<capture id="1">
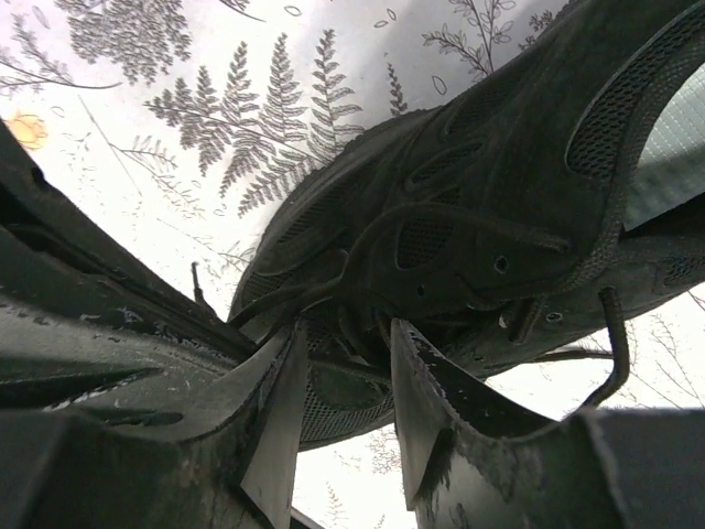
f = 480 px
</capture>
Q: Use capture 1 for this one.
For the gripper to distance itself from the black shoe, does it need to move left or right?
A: left
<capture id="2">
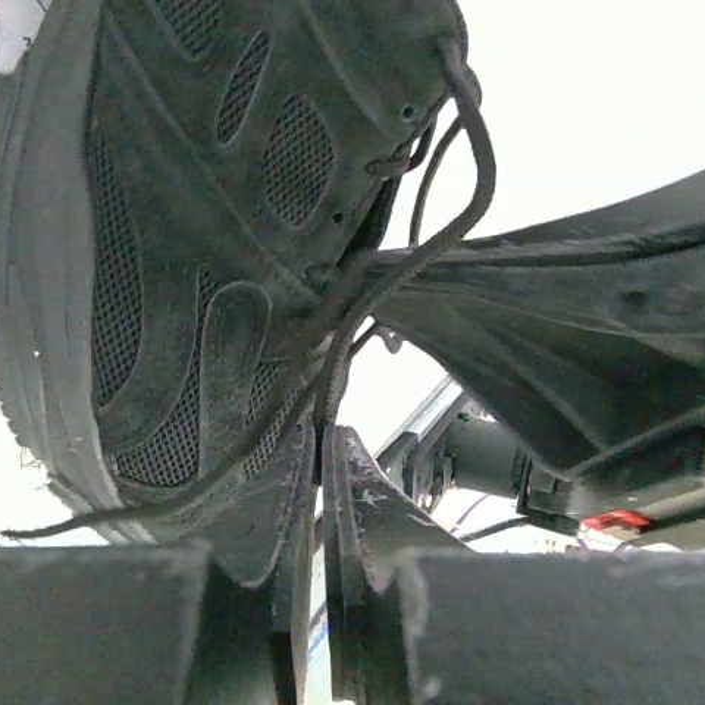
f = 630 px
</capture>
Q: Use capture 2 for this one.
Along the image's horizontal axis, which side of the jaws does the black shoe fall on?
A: left
